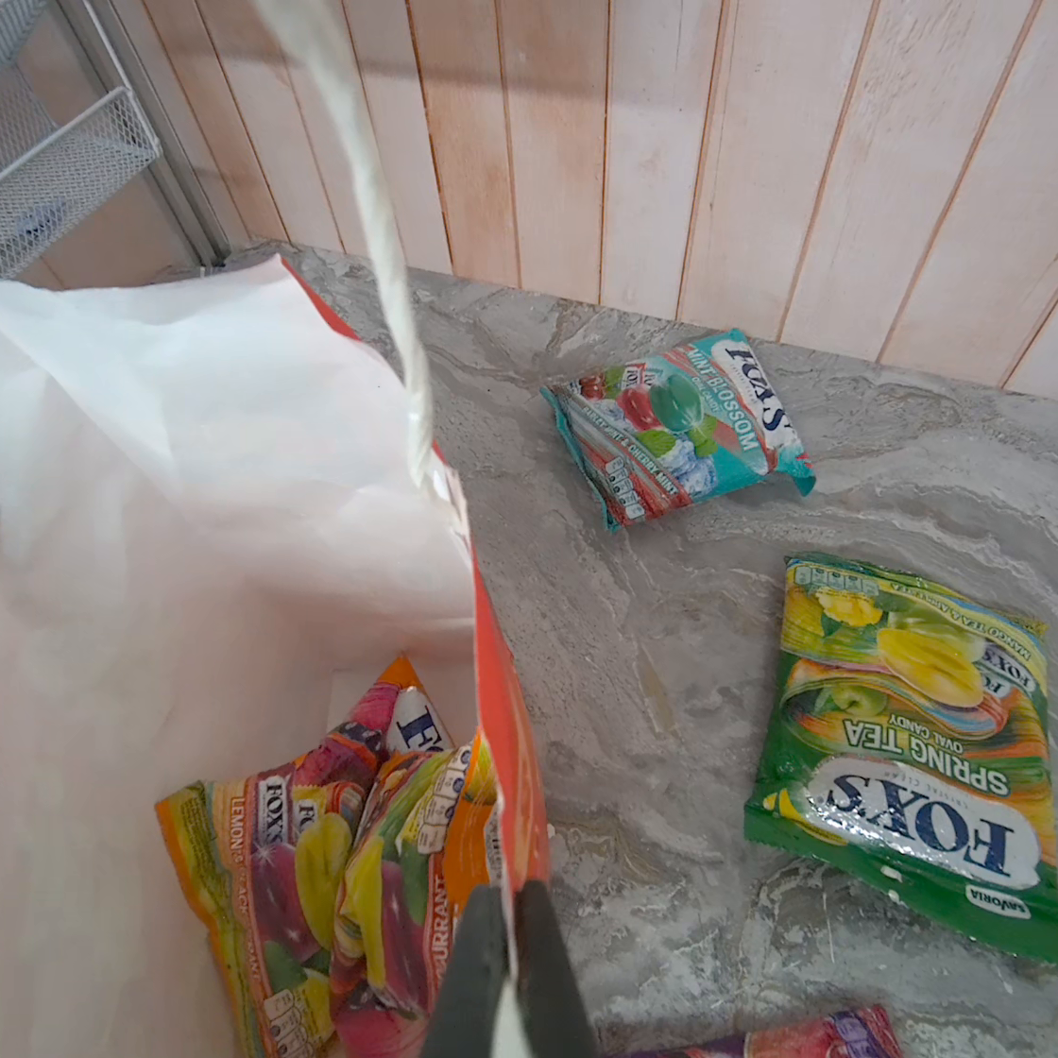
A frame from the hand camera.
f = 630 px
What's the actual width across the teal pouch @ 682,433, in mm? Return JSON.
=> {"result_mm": 133}
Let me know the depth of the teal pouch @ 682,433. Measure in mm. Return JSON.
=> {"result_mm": 399}
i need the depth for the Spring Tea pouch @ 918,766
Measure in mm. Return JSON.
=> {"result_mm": 288}
